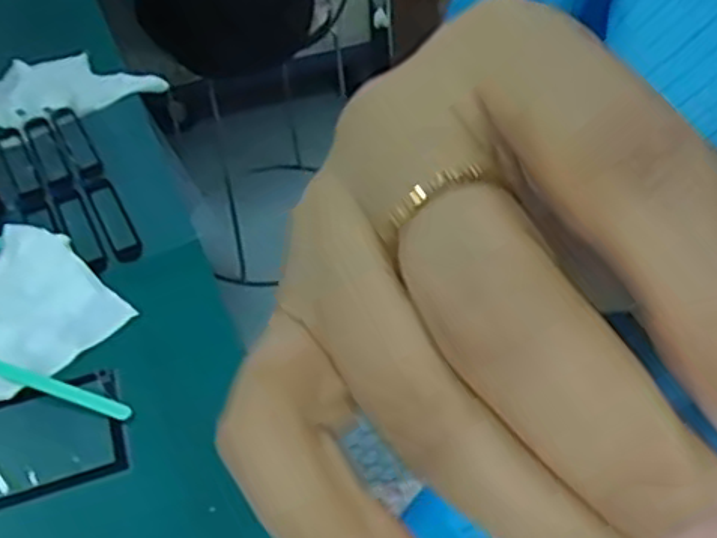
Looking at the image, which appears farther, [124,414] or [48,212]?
[48,212]

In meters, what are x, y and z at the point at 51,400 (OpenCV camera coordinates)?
(-0.138, 0.059, 0.384)

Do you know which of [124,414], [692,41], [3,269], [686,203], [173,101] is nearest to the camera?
[686,203]

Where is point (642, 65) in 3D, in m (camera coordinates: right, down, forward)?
(0.062, -0.044, 0.191)

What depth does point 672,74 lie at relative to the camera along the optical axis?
186mm

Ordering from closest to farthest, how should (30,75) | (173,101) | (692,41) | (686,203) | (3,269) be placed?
(686,203), (692,41), (3,269), (30,75), (173,101)

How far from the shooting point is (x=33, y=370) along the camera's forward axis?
394 millimetres

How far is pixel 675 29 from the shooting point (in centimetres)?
18.9

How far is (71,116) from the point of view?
0.558 meters

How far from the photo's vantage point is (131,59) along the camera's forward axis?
4.015ft

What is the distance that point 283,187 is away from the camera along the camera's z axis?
5.469ft

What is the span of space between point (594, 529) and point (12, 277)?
0.372m

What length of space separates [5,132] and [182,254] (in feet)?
0.573

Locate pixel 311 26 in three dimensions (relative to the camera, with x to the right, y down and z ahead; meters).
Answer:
(-0.075, -0.391, 1.390)

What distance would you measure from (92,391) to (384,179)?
0.945 feet

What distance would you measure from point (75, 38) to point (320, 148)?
2.754 feet

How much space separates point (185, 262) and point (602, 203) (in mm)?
374

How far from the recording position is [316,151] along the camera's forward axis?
1853mm

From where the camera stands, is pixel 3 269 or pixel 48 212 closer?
pixel 3 269

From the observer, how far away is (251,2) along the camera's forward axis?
48.94 inches

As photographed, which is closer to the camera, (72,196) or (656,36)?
(656,36)

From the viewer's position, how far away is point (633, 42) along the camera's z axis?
0.193m

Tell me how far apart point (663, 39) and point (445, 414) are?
11.4 cm
